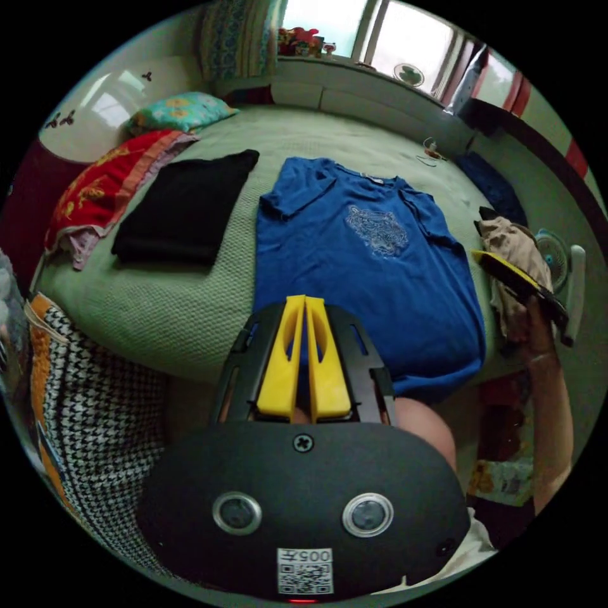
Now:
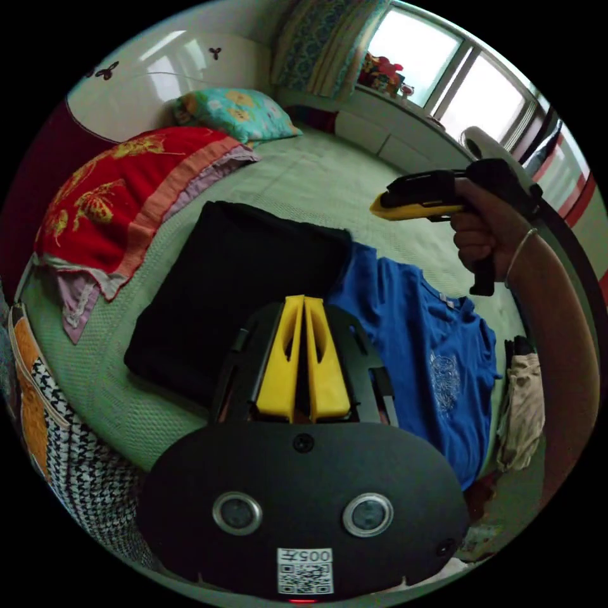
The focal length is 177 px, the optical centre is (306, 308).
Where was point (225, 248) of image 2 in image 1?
[173, 182]
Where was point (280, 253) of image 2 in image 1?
[206, 173]
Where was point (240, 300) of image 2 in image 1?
[180, 199]
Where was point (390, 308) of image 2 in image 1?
[294, 179]
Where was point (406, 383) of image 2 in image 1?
[320, 222]
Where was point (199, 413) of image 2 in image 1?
[152, 270]
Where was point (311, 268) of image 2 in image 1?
[226, 172]
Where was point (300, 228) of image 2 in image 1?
[222, 159]
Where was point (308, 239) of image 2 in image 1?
[226, 161]
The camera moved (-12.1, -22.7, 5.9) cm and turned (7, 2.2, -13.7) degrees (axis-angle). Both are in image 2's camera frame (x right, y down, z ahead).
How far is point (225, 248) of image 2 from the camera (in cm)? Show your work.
Same point in image 1: (173, 182)
Lens distortion: too large to triangulate
Depth: about 23.8 cm
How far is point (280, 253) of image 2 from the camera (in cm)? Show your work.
Same point in image 1: (206, 173)
Lens distortion: too large to triangulate
Depth: about 26.2 cm
